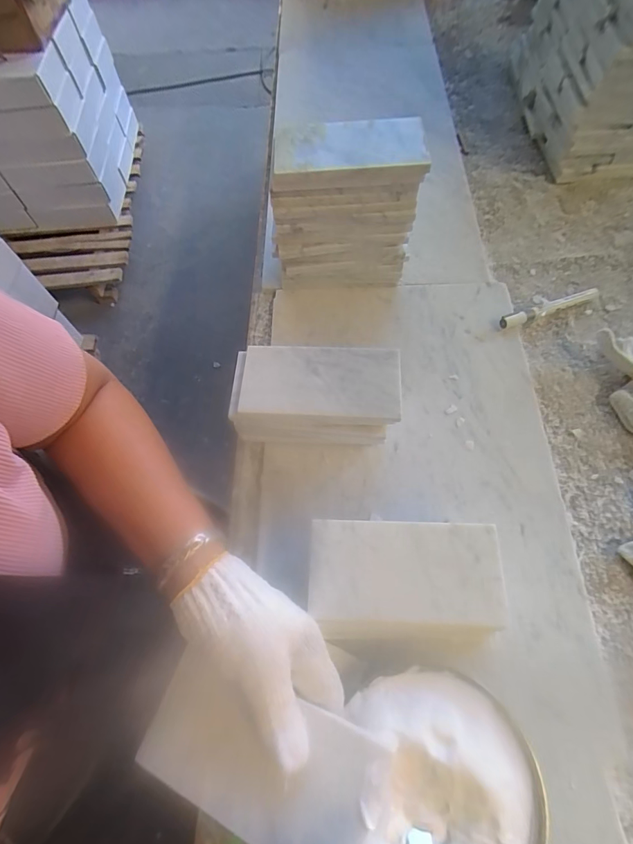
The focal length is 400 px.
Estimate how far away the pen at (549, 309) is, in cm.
48.6
